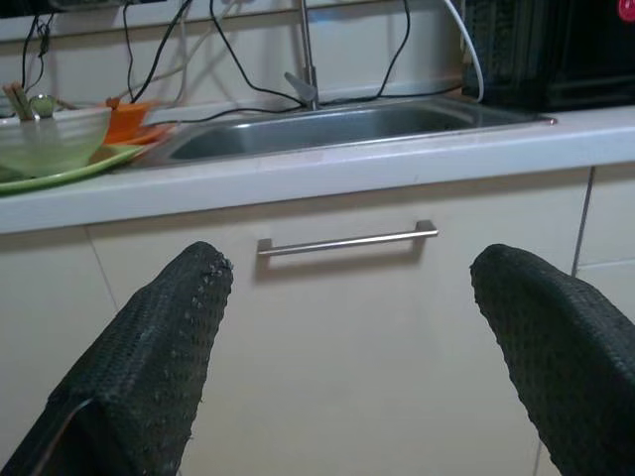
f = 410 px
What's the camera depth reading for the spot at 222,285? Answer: 98 millimetres
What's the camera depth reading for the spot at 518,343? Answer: 83 millimetres
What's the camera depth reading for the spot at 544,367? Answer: 73 millimetres
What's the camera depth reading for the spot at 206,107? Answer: 882 millimetres
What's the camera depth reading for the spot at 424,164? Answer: 407 millimetres
